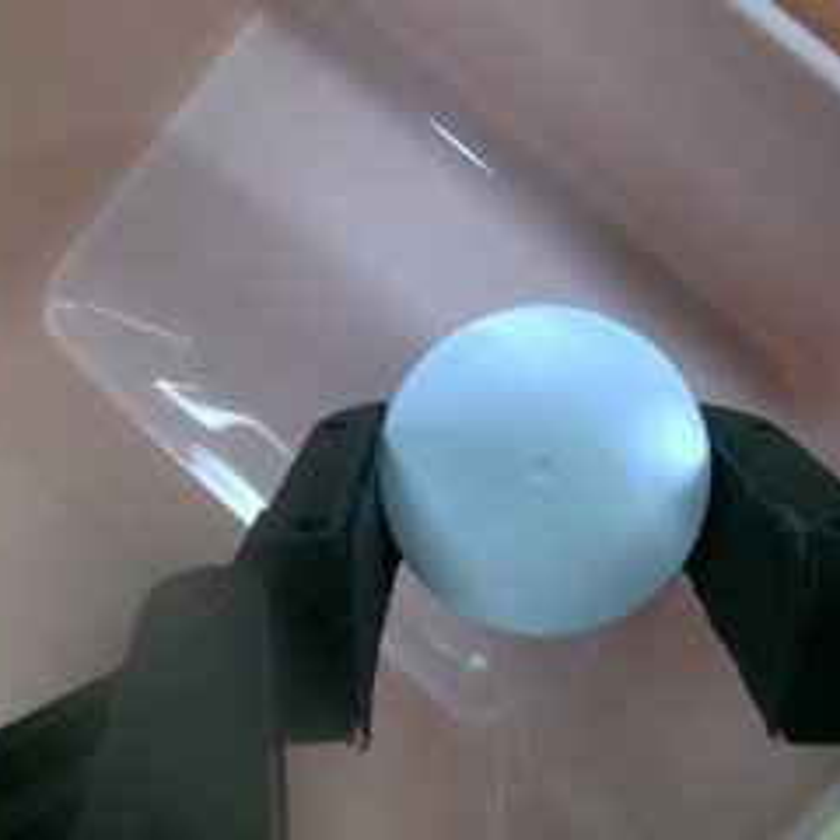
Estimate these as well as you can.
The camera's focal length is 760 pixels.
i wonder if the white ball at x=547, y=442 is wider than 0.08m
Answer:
no
